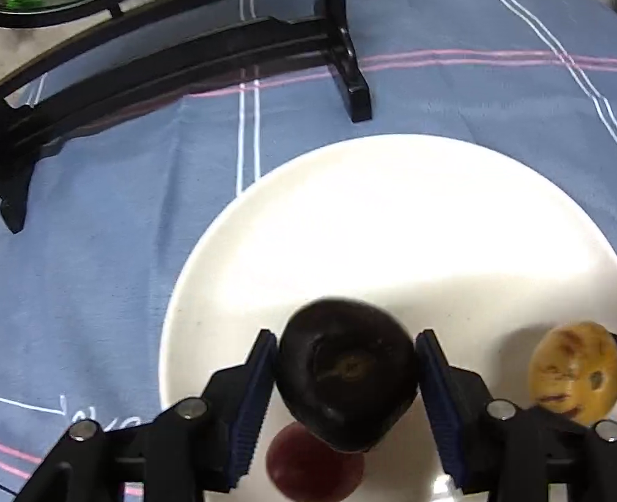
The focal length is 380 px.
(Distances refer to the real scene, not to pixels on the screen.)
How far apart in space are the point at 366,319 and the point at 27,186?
370 millimetres

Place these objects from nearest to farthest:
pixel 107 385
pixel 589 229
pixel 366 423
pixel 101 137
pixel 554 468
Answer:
pixel 554 468 → pixel 366 423 → pixel 589 229 → pixel 107 385 → pixel 101 137

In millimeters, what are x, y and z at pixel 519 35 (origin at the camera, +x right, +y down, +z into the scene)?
(208, -218, 289)

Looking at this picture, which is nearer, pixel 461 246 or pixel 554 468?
pixel 554 468

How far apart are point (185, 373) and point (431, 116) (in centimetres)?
24.4

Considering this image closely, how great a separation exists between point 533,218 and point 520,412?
0.528 feet

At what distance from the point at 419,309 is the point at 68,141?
0.359 metres

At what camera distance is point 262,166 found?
0.873 feet

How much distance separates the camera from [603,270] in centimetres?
16.4

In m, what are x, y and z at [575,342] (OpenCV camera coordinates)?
(0.097, 0.035, 0.110)

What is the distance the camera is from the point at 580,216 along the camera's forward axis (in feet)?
0.579

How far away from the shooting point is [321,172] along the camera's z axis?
22.0cm

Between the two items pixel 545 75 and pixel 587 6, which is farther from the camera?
pixel 587 6

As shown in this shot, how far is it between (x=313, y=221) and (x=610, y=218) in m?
0.209

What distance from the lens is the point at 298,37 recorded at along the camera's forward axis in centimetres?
27.8

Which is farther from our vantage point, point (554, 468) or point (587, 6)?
point (587, 6)

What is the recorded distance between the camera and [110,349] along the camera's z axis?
20.8 centimetres

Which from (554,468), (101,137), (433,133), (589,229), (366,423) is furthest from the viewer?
(101,137)

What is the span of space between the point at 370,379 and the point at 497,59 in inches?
12.44

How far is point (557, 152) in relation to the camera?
0.752 ft

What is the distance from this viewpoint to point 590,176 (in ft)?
0.710

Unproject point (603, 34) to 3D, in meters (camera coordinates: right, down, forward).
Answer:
(0.347, -0.260, 0.287)

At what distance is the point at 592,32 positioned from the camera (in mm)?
288
